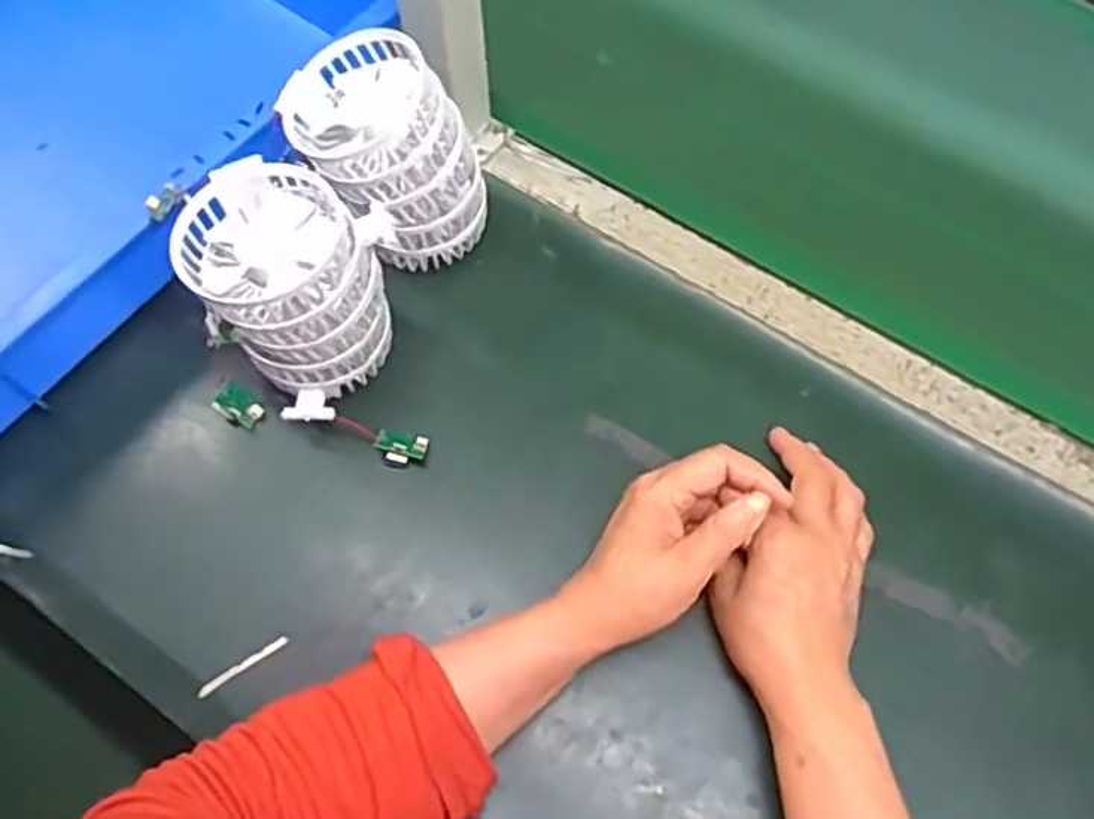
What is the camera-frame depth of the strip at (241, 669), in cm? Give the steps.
Edges: (197, 696), (287, 637)
True size parallel to the image plane ~ 6.2 cm
Apparent size = sqrt((287 - 197)**2 + (696 - 637)**2) = 108 px
Focal length ~ 870 px
Distance = focal length * true size / apparent size = 870 * 6.2 / 108 = 49.9 cm
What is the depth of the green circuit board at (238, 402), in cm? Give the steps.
Edges: (219, 389), (260, 421)
True size parallel to the image plane ~ 3.3 cm
Apparent size = sqrt((260 - 219)**2 + (421 - 389)**2) = 52 px
Distance = focal length * true size / apparent size = 870 * 3.3 / 52 = 55.2 cm
